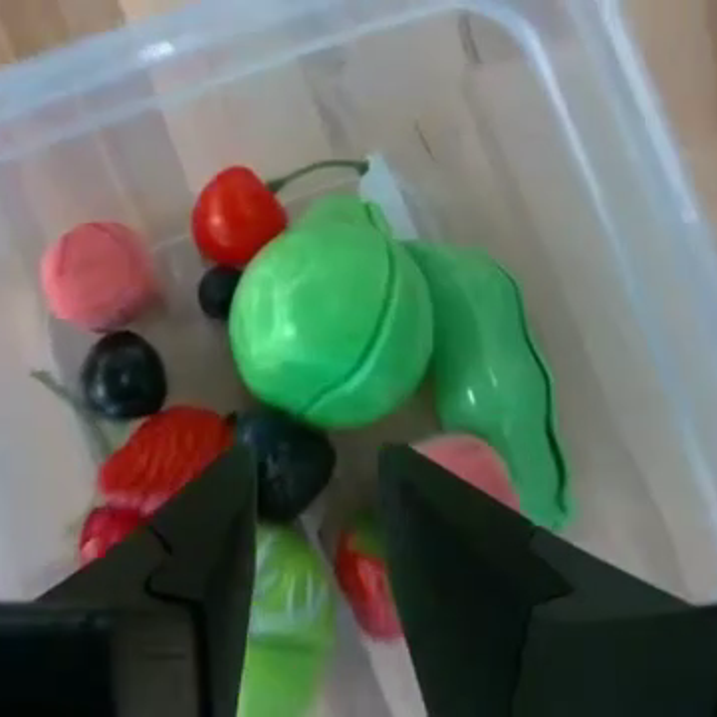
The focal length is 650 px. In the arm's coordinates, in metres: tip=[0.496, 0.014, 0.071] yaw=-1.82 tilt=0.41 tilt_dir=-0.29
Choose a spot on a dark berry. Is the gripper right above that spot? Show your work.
Dark berry: pixel (285, 463)
Spot straight below the gripper: (309, 455)
Gap right in the picture: about -0.006 m
Gap up in the picture: about -0.002 m
Picture right, in the arm's axes = (cos(yaw), sin(yaw)) = (cos(-1.82), sin(-1.82)) = (-0.247, -0.969)
Picture up, in the arm's axes = (-sin(yaw), cos(yaw)) = (0.969, -0.247)
Move = gap right * picture right + gap up * picture up = -0.006 * (-0.247, -0.969) + (-0.002) * (0.969, -0.247) = (0.000, 0.006) m
New position = tip + move = (0.496, 0.014) + (0.000, 0.006) = (0.496, 0.020) m
Distance to move = sqrt(0.000^2 + 0.006^2) = 0.006 m
Lined up (within 0.02 m)? 0.006 < 0.02, so yes
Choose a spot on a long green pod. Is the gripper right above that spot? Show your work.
Long green pod: pixel (494, 389)
Spot straight below the gripper: (309, 455)
Gap right in the picture: about 0.044 m
Gap up in the picture: about 0.015 m
Picture right, in the arm's axes = (cos(yaw), sin(yaw)) = (cos(-1.82), sin(-1.82)) = (-0.247, -0.969)
Picture up, in the arm's axes = (-sin(yaw), cos(yaw)) = (0.969, -0.247)
Move = gap right * picture right + gap up * picture up = 0.044 * (-0.247, -0.969) + 0.015 * (0.969, -0.247) = (0.004, -0.046) m
New position = tip + move = (0.496, 0.014) + (0.004, -0.046) = (0.500, -0.032) m
Distance to move = sqrt(0.004^2 + (-0.046)^2) = 0.046 m
Lined up (within 0.02 m)? 0.046 >= 0.02, so no
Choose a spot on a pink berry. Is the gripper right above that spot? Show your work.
Pink berry: pixel (96, 271)
Spot straight below the gripper: (309, 455)
Gap right in the picture: about -0.053 m
Gap up in the picture: about 0.045 m
Picture right, in the arm's axes = (cos(yaw), sin(yaw)) = (cos(-1.82), sin(-1.82)) = (-0.247, -0.969)
Picture up, in the arm's axes = (-sin(yaw), cos(yaw)) = (0.969, -0.247)
Move = gap right * picture right + gap up * picture up = -0.053 * (-0.247, -0.969) + 0.045 * (0.969, -0.247) = (0.057, 0.040) m
New position = tip + move = (0.496, 0.014) + (0.057, 0.040) = (0.553, 0.054) m
Distance to move = sqrt(0.057^2 + 0.040^2) = 0.070 m
Lined up (within 0.02 m)? 0.070 >= 0.02, so no
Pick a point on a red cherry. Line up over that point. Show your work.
Red cherry: pixel (236, 214)
Spot straight below the gripper: (309, 455)
Gap right in the picture: about -0.017 m
Gap up in the picture: about 0.061 m
Picture right, in the arm's axes = (cos(yaw), sin(yaw)) = (cos(-1.82), sin(-1.82)) = (-0.247, -0.969)
Picture up, in the arm's axes = (-sin(yaw), cos(yaw)) = (0.969, -0.247)
Move = gap right * picture right + gap up * picture up = -0.017 * (-0.247, -0.969) + 0.061 * (0.969, -0.247) = (0.063, 0.001) m
New position = tip + move = (0.496, 0.014) + (0.063, 0.001) = (0.559, 0.015) m
Distance to move = sqrt(0.063^2 + 0.001^2) = 0.063 m
Lined up to begin with (within 0.02 m)? 0.063 >= 0.02, so no
